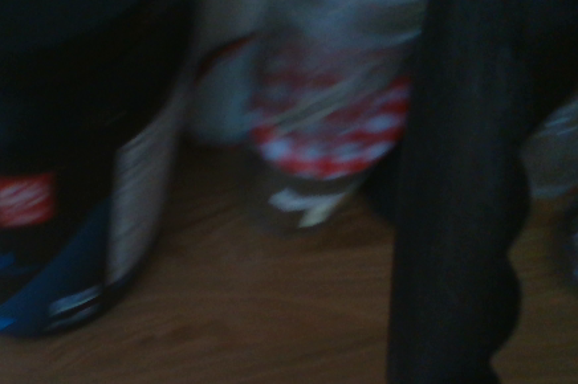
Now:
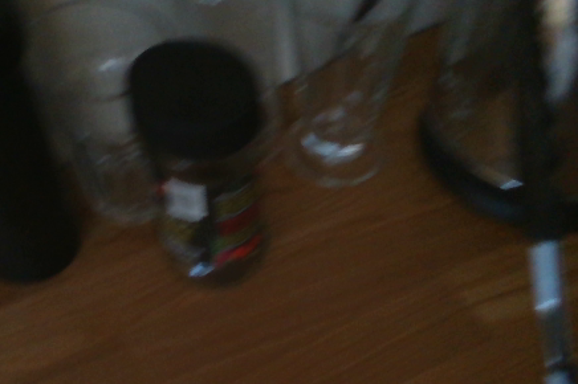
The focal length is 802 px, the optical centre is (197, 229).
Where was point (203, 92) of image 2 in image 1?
out of view
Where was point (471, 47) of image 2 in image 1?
out of view
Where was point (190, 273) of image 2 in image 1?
out of view
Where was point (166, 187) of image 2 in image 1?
out of view
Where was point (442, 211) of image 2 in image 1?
out of view
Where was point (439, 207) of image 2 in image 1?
out of view
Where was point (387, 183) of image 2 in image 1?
out of view
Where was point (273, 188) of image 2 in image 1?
out of view
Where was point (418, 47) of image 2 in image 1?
out of view
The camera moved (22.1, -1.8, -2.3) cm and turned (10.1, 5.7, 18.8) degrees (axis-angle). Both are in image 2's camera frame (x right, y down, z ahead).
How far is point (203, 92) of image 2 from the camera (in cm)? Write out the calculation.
Match in image 1: out of view, so can't triangulate
Estimated depth ≈ 35.9 cm
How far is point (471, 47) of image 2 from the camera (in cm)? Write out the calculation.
Match in image 1: out of view, so can't triangulate
Estimated depth ≈ 45.0 cm
